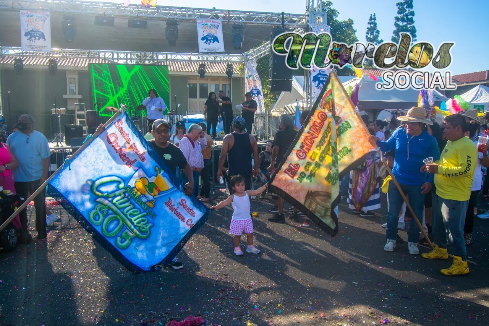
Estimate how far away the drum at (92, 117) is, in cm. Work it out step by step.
Edge pixels: (92, 109), (92, 126)
Physical size ≈ 31.3 cm
Apparent size = 126 - 109 = 17 px
Focal length ≈ 400 px
Depth = focal length × physical size / apparent size = 400 × 31.3 / 17 = 736.5 cm
